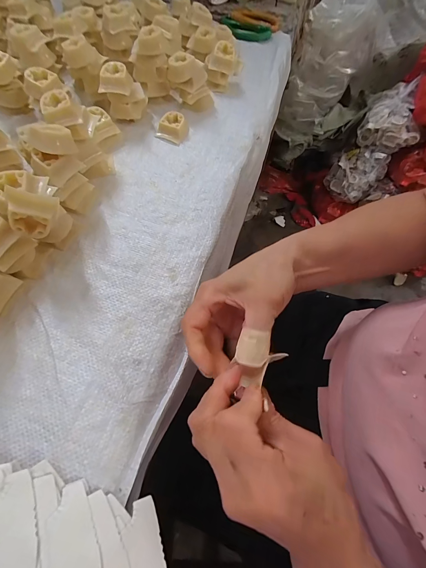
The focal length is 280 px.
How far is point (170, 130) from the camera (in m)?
0.367
